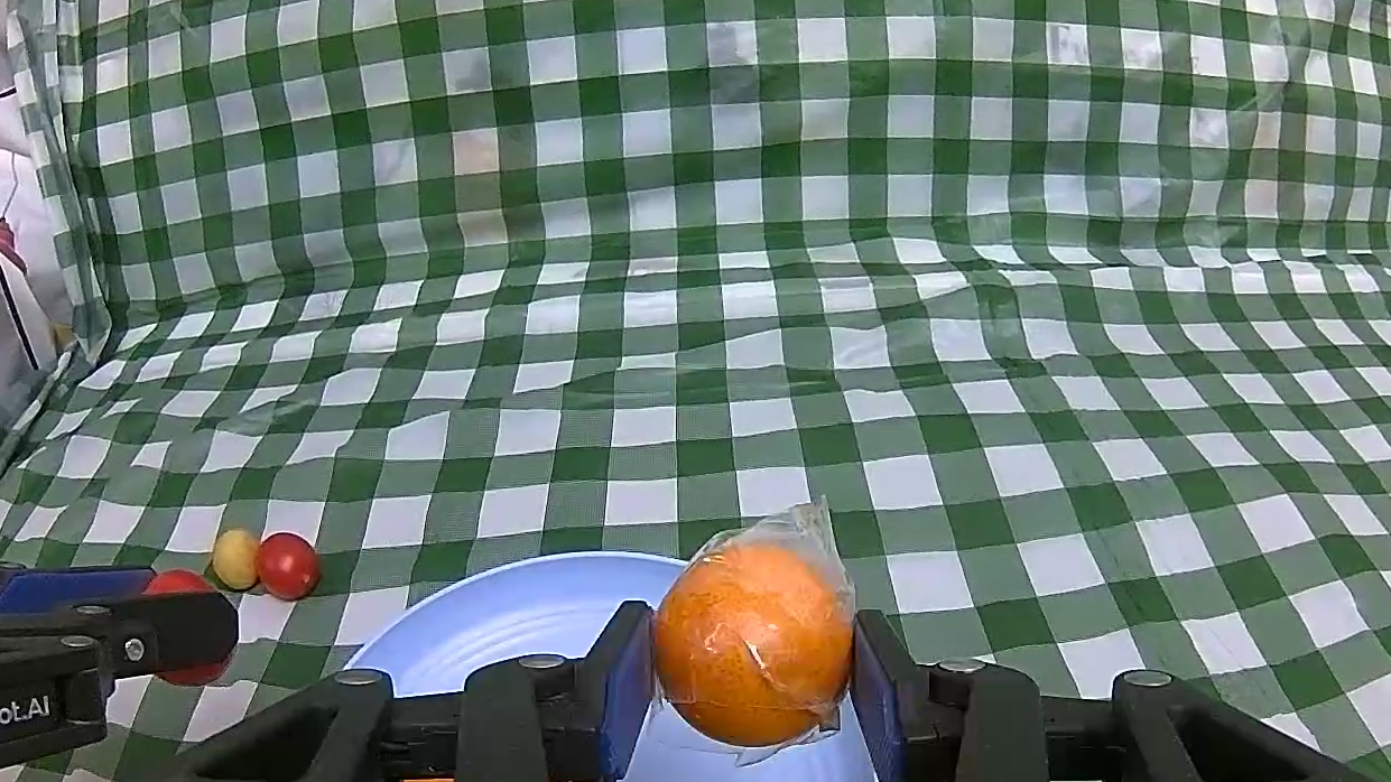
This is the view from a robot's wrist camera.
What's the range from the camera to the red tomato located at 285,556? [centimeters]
~34.4 cm
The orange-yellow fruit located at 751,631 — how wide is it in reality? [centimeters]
~3.2 cm
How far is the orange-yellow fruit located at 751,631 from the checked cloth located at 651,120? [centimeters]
~49.9 cm
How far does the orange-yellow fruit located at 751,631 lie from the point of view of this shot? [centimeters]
~12.1 cm
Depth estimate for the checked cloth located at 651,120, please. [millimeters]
~551 mm
